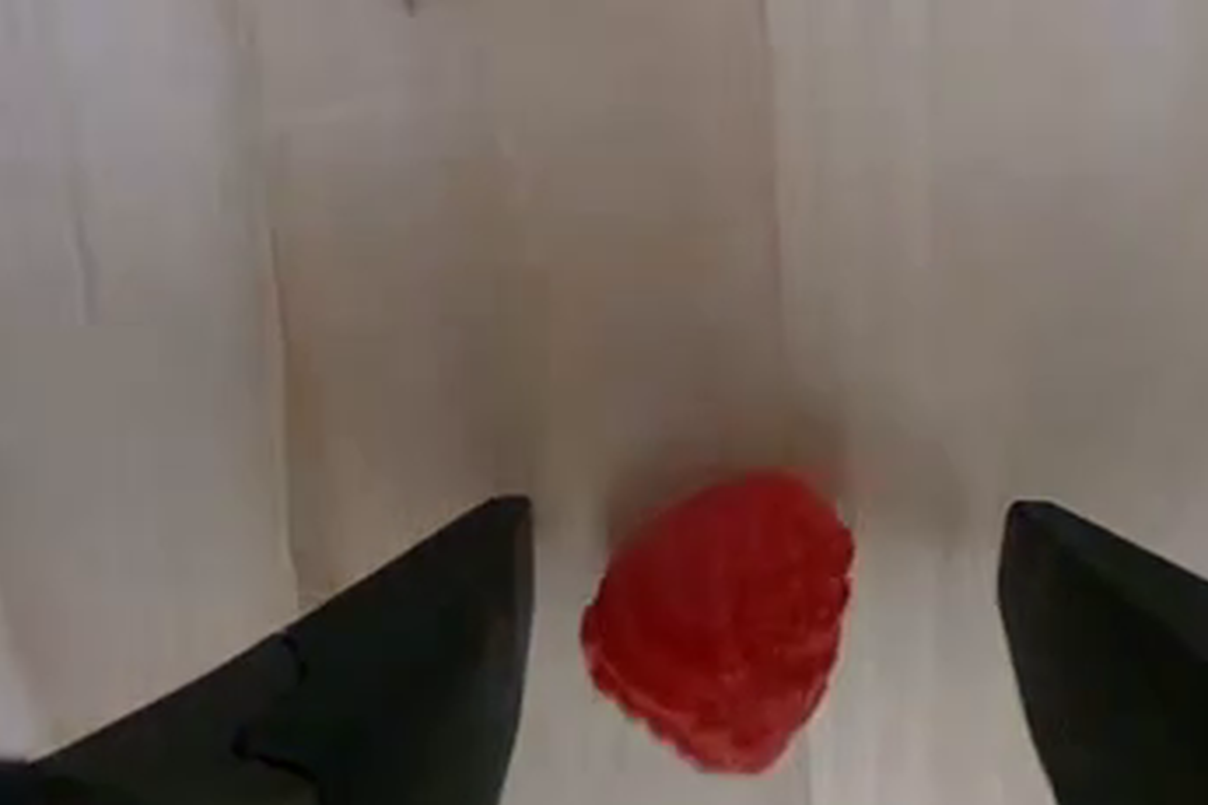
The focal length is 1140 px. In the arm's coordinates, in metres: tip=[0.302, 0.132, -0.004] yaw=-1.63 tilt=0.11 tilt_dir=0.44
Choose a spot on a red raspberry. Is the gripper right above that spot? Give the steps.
Red raspberry: at (712, 617)
Going straight down, the gripper lands at: (777, 549)
Offset right in the image ≈ -0.006 m
Offset up in the image ≈ 0.002 m
Image right, in the arm's axes = (cos(yaw), sin(yaw)) = (cos(-1.63), sin(-1.63)) = (-0.059, -0.998)
Image up, in the arm's axes = (-sin(yaw), cos(yaw)) = (0.998, -0.059)
Move = offset right × image right + offset up × image up = -0.006 × (-0.059, -0.998) + 0.002 × (0.998, -0.059) = (0.002, 0.006) m
Target = tip + move = (0.302, 0.132) + (0.002, 0.006) = (0.304, 0.138) m
Distance to move = √(0.002² + 0.006²) = 0.006 m
Lined up (within 0.02 m)? 0.006 < 0.02, so yes
